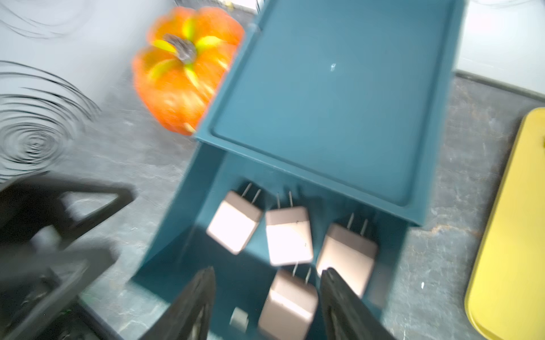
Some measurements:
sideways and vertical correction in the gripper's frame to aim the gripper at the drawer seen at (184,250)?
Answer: 9.1 cm left, then 8.0 cm down.
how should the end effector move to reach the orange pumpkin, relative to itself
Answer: 14.5 cm left, then 8.8 cm up, then 28.7 cm forward.
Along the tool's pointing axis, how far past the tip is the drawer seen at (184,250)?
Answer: Around 8.6 cm.
